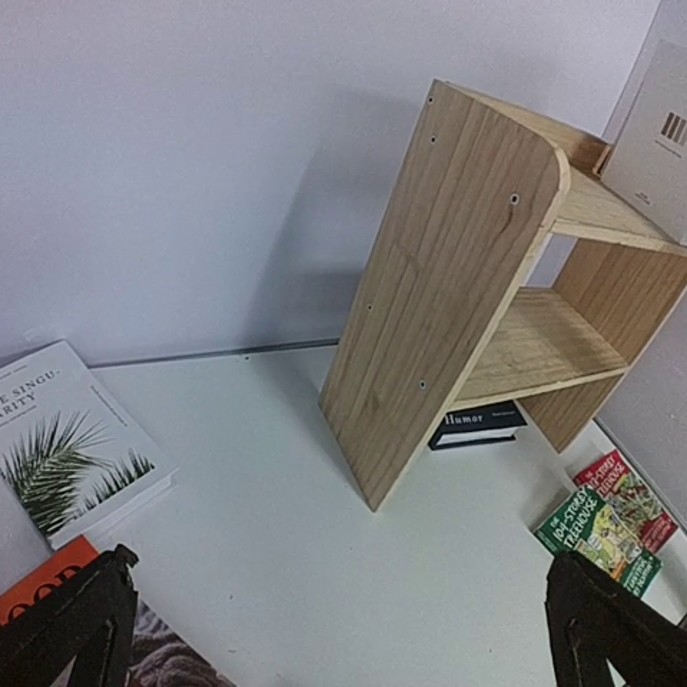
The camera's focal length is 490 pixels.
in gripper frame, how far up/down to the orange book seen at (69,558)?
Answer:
Down 28.2 cm.
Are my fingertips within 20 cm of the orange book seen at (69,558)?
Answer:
No.
